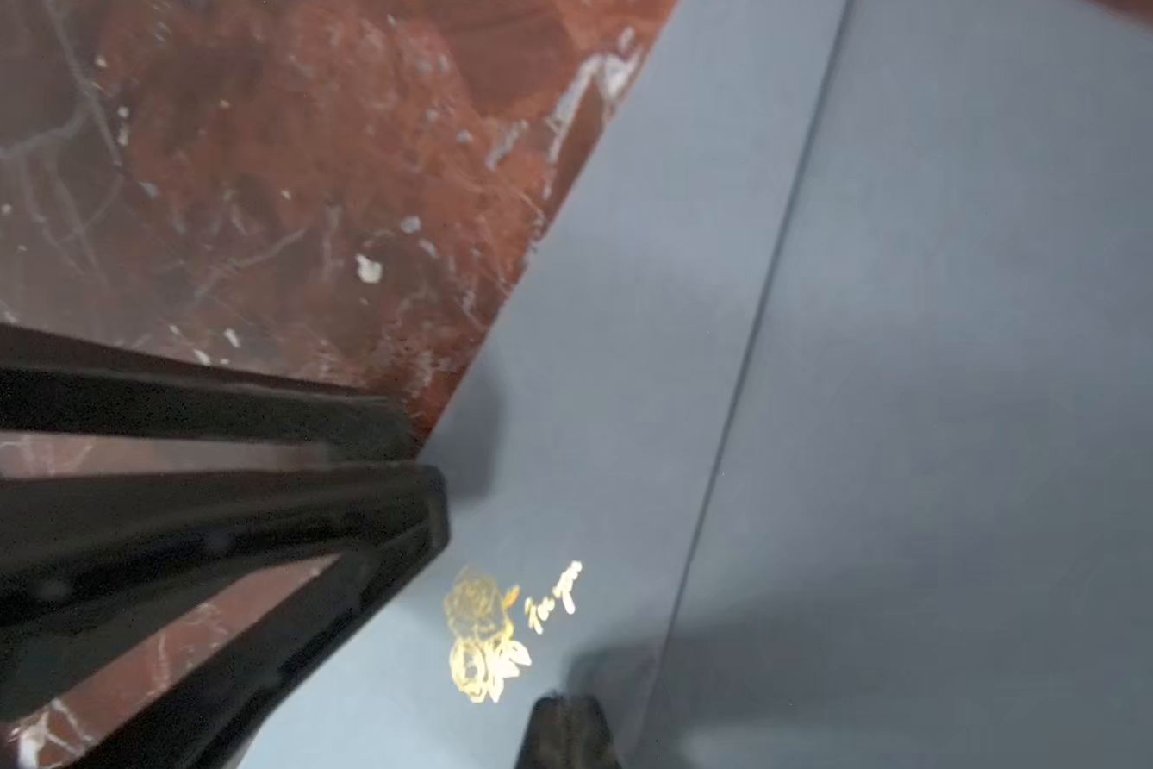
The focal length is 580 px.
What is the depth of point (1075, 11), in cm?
6.9
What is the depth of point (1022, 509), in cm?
7.3
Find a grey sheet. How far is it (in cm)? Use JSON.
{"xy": [571, 449], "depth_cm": 9.7}
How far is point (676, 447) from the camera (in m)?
0.090
